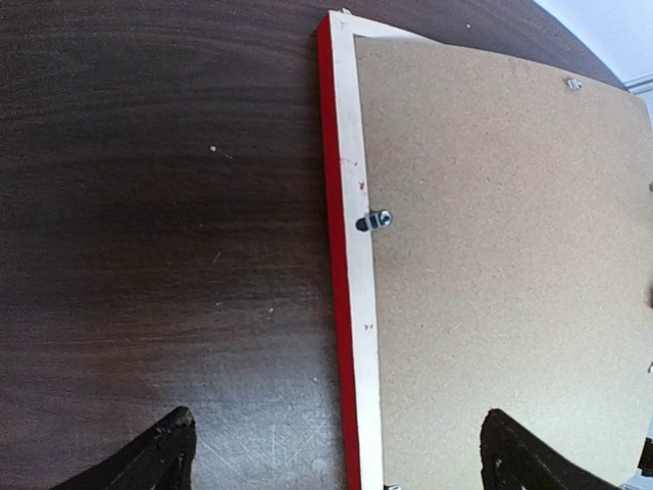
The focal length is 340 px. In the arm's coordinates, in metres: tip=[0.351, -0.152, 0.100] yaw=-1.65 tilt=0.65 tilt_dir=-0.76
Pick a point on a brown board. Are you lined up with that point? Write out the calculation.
Brown board: at (513, 176)
Where the gripper would land if it went straight down: (264, 364)
Offset right in the picture ≈ 0.160 m
Offset up in the picture ≈ 0.116 m
Picture right, in the arm's axes = (cos(yaw), sin(yaw)) = (cos(-1.65), sin(-1.65)) = (-0.079, -0.997)
Picture up, in the arm's axes = (-sin(yaw), cos(yaw)) = (0.997, -0.079)
Move = offset right · picture right + offset up · picture up = 0.160 · (-0.079, -0.997) + 0.116 · (0.997, -0.079) = (0.103, -0.169) m
Goal = tip + move = (0.351, -0.152) + (0.103, -0.169) = (0.454, -0.321) m
Length of the move = √(0.103² + (-0.169)²) = 0.198 m
Lined up (within 0.02 m)? 0.198 ≥ 0.02, so no
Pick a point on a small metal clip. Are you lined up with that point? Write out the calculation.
Small metal clip: at (378, 219)
Where the gripper would land if it went straight down: (264, 364)
Offset right in the picture ≈ 0.059 m
Offset up in the picture ≈ 0.079 m
Picture right, in the arm's axes = (cos(yaw), sin(yaw)) = (cos(-1.65), sin(-1.65)) = (-0.079, -0.997)
Picture up, in the arm's axes = (-sin(yaw), cos(yaw)) = (0.997, -0.079)
Move = offset right · picture right + offset up · picture up = 0.059 · (-0.079, -0.997) + 0.079 · (0.997, -0.079) = (0.074, -0.065) m
Goal = tip + move = (0.351, -0.152) + (0.074, -0.065) = (0.425, -0.217) m
Length of the move = √(0.074² + (-0.065)²) = 0.098 m
Lined up (within 0.02 m)? 0.098 ≥ 0.02, so no
